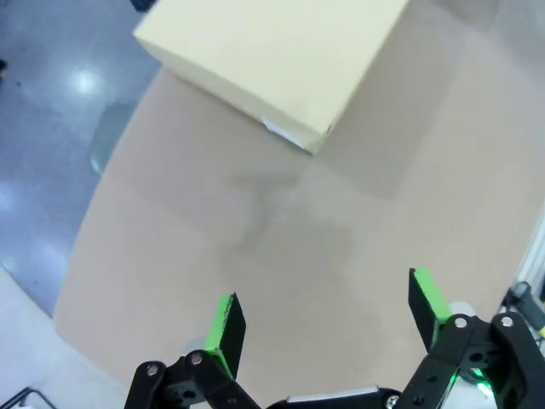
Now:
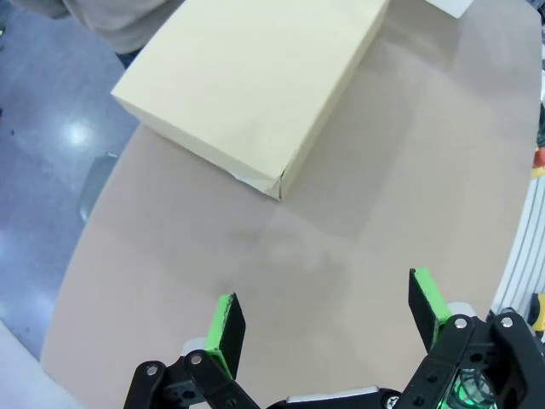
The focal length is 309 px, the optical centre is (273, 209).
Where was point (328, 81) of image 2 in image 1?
[377, 32]
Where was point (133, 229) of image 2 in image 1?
[153, 181]
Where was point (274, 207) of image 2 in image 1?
[308, 160]
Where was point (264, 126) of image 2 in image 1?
[309, 74]
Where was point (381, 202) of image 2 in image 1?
[416, 162]
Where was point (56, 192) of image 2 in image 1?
[64, 141]
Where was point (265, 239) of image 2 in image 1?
[296, 193]
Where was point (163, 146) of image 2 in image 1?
[187, 92]
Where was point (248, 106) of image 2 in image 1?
[291, 51]
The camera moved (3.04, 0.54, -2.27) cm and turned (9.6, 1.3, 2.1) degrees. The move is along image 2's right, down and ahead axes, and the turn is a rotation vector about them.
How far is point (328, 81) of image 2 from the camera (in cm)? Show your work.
In image 1: (377, 32)
Lens distortion: too large to triangulate
Depth by eye ~ 29.6 cm
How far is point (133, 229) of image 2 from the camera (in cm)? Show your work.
In image 1: (153, 181)
Lens distortion: too large to triangulate
Depth by eye ~ 40.2 cm
